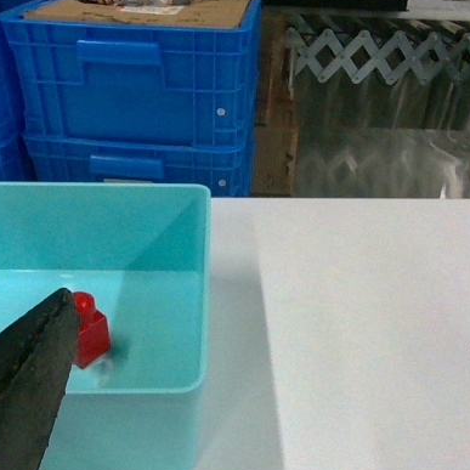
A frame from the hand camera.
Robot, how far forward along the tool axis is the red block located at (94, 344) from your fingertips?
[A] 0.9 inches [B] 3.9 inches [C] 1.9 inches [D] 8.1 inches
[D]
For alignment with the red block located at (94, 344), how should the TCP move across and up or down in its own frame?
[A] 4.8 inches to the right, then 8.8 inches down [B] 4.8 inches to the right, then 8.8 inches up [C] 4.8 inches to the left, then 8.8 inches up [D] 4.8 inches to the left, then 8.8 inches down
[D]
